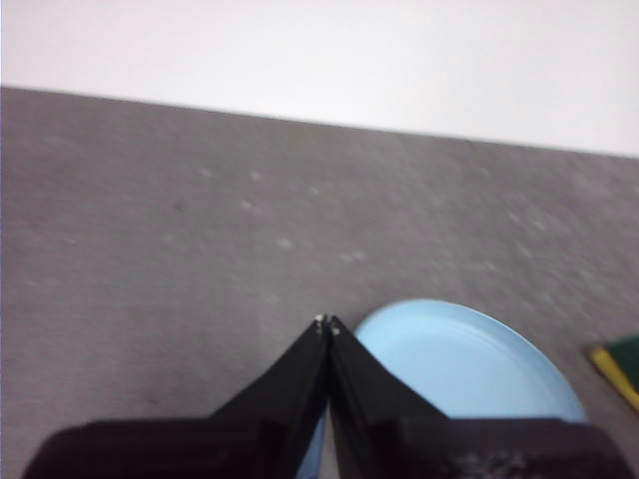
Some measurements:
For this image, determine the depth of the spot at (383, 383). 9.1 cm
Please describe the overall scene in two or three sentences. The photograph shows a dark, speckled surface with a plain white area beyond its far edge. A pale blue, round item lies towards the lower right, and a green and yellow object is partly visible at the right edge. The dark jaws of a gripper extend into view from the bottom.
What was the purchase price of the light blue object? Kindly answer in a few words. The photo cannot show that.
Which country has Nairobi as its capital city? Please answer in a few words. Kenya.
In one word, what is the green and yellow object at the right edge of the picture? Sponge
